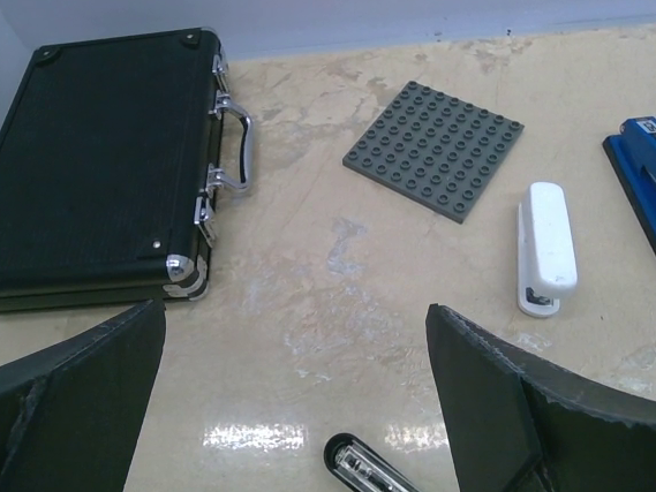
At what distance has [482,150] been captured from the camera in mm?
423

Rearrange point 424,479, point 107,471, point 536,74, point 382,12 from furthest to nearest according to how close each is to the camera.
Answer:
1. point 382,12
2. point 536,74
3. point 424,479
4. point 107,471

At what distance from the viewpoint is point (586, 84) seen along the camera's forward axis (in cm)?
46.4

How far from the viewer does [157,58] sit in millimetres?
451

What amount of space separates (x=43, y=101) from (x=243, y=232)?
243 millimetres

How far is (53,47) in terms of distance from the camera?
0.472m

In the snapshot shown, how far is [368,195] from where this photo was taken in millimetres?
418

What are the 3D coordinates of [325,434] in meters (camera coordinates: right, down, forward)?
(-0.002, 0.134, 0.320)

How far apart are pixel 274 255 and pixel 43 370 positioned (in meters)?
0.310

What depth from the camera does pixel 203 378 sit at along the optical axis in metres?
0.347

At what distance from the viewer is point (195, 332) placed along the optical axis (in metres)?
0.366

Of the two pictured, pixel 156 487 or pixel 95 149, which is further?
pixel 95 149

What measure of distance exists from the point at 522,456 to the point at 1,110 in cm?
61.9

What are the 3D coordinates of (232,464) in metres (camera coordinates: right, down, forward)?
(-0.068, 0.154, 0.315)

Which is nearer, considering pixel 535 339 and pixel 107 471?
pixel 107 471

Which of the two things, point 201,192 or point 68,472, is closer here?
point 68,472

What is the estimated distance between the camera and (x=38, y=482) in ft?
0.264

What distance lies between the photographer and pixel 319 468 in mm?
310

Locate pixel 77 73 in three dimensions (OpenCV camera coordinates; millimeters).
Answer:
(-256, -177, 450)

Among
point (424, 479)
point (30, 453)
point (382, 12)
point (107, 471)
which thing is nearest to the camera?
point (30, 453)

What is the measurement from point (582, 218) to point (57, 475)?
41.2cm

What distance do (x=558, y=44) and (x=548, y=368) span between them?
1.705ft

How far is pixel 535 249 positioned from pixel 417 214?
0.108 m
